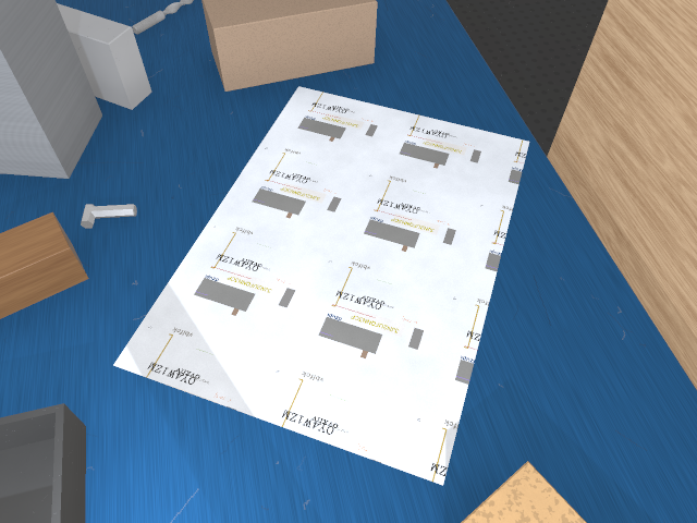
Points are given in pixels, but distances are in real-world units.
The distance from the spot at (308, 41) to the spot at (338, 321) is 26.7 cm.
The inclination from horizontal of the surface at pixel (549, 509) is 0°.
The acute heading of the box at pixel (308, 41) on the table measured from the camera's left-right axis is 19°.
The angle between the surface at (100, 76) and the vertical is 0°.
